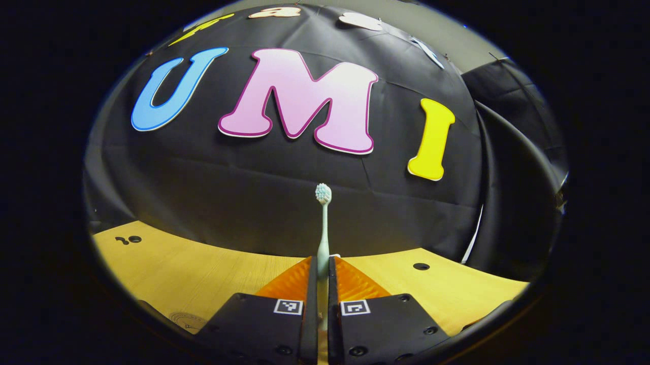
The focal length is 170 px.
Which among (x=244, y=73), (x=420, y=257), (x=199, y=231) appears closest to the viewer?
(x=244, y=73)

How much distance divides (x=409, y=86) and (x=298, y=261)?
69.1 cm

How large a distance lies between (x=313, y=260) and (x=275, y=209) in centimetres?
25.0

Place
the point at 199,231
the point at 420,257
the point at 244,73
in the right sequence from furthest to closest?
the point at 420,257 → the point at 199,231 → the point at 244,73

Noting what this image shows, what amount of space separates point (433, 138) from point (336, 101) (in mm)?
334

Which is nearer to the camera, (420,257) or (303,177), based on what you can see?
(303,177)

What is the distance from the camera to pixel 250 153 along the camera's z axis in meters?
0.32

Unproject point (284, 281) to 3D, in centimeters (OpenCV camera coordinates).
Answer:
(-2.7, 7.4, 9.2)

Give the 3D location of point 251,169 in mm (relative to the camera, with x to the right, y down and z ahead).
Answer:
(-157, -43, 323)

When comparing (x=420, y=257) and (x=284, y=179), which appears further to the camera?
(x=420, y=257)

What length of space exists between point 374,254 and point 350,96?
512 millimetres

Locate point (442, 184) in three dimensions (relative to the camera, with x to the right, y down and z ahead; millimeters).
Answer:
(404, -9, 450)

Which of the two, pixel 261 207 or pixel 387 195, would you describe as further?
pixel 387 195

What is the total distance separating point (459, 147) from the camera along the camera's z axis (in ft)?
1.51

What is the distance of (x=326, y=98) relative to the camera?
1.088 feet

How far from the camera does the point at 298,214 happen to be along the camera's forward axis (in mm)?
370

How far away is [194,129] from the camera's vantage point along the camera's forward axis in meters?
0.26

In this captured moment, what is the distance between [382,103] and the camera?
0.37m

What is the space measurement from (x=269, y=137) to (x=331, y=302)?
13.37 inches

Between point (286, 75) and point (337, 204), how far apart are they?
0.38 m

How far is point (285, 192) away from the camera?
353 millimetres

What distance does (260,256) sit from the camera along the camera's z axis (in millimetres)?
361

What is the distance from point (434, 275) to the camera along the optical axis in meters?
0.33
